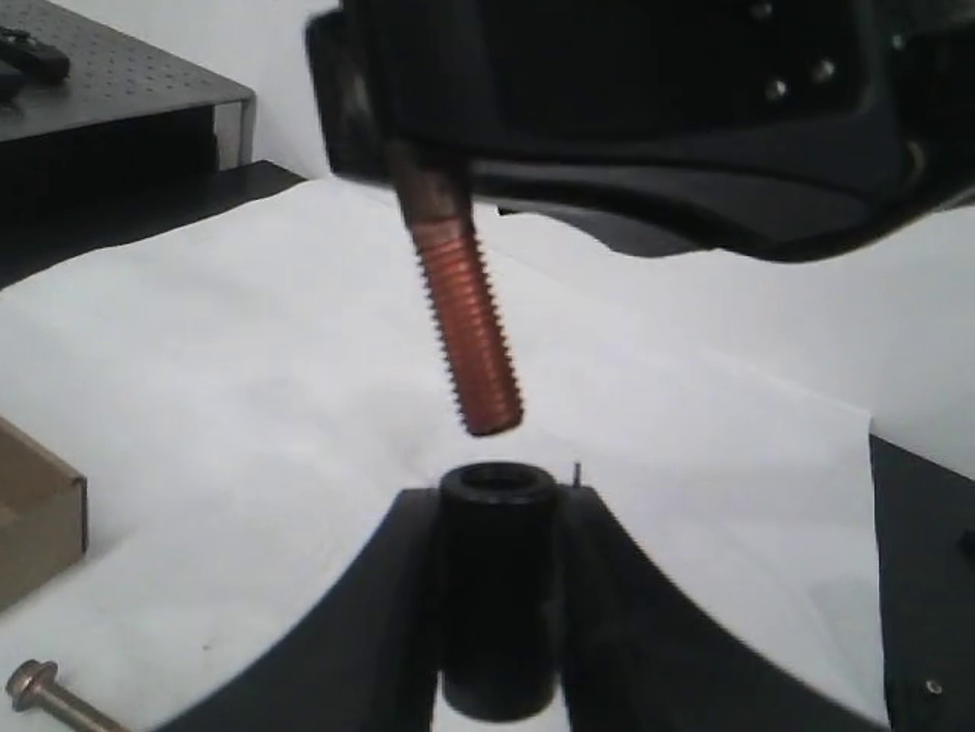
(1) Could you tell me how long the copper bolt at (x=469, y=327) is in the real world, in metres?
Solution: Probably 0.04m.
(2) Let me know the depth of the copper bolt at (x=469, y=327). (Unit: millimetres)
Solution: Roughly 108mm.
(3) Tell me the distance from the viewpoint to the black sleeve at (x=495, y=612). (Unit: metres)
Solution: Depth: 0.11m.
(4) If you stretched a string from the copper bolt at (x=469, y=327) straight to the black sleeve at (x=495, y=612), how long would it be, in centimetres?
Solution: Close to 4cm.
